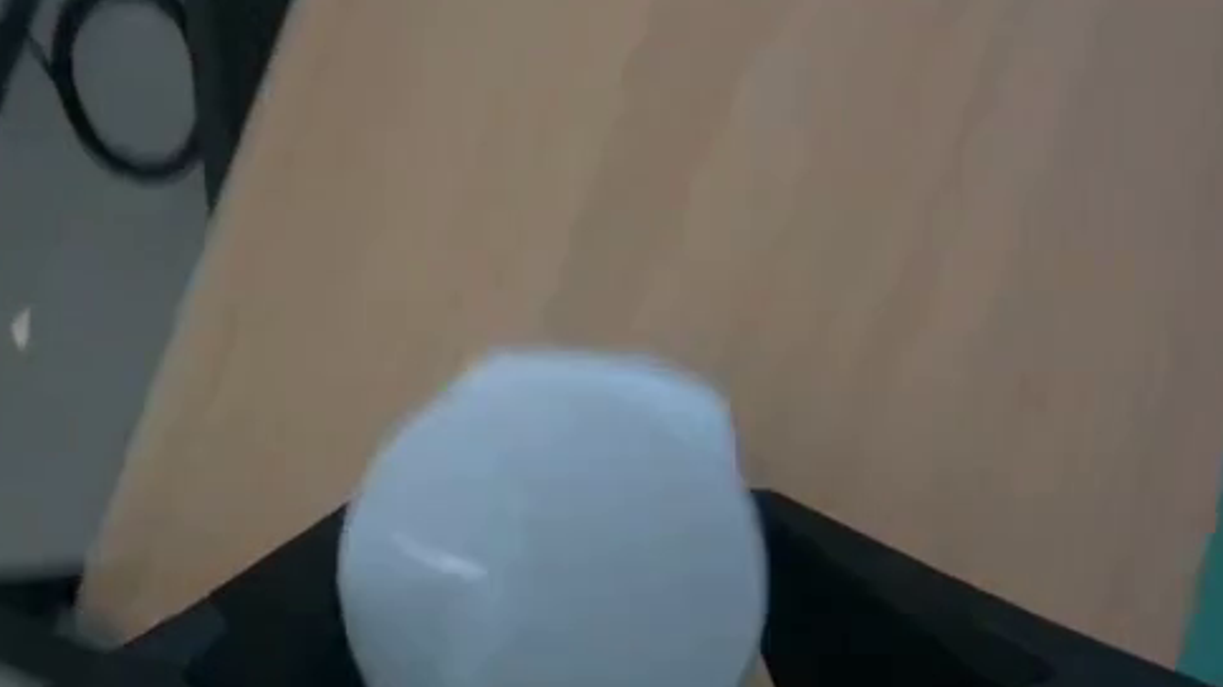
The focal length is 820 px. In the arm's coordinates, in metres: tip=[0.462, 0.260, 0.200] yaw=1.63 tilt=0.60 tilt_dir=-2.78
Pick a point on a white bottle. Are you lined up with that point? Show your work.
White bottle: at (549, 569)
Where the gripper would land if lowered straight down: (570, 531)
Gap right in the picture ≈ 0.002 m
Gap up in the picture ≈ -0.005 m
Picture right, in the arm's axes = (cos(yaw), sin(yaw)) = (cos(1.63), sin(1.63)) = (-0.059, 0.998)
Picture up, in the arm's axes = (-sin(yaw), cos(yaw)) = (-0.998, -0.059)
Move = gap right * picture right + gap up * picture up = 0.002 * (-0.059, 0.998) + (-0.005) * (-0.998, -0.059) = (0.005, 0.002) m
Goal = tip + move = (0.462, 0.260) + (0.005, 0.002) = (0.467, 0.262) m
Length of the move = sqrt(0.005^2 + 0.002^2) = 0.005 m
Lined up (within 0.02 m)? 0.005 < 0.02, so yes
